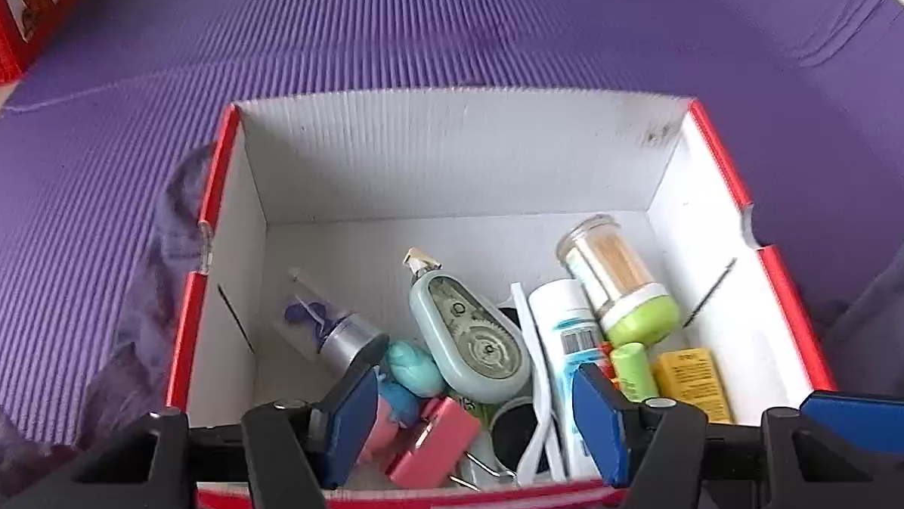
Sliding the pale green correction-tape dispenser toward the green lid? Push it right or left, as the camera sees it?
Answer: right
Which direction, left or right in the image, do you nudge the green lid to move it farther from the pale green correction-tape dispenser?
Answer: right
